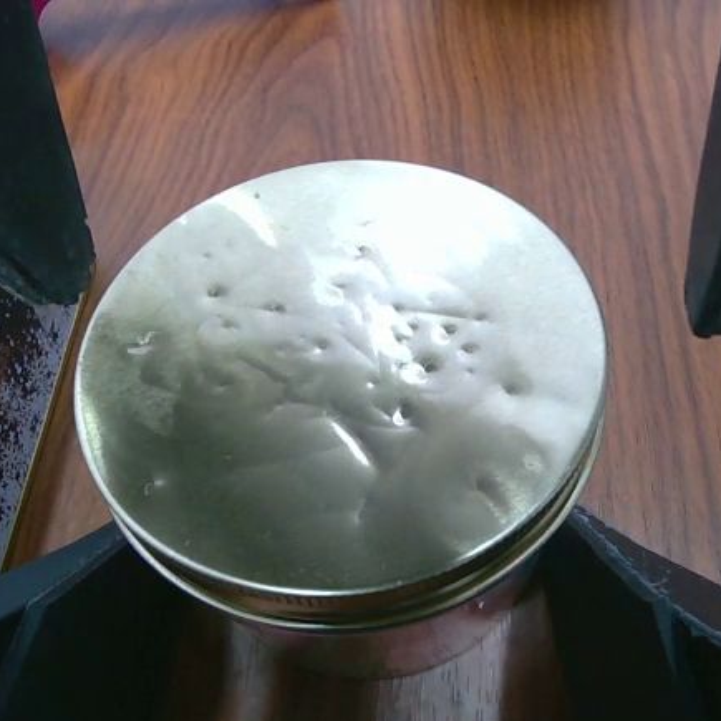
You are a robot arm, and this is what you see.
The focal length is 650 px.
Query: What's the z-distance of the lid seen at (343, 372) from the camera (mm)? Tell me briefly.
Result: The lid seen at (343, 372) sits 95mm from the camera.
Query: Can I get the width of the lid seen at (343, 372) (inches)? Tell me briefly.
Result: A gripper closing on the lid seen at (343, 372) needs an opening of about 3in.
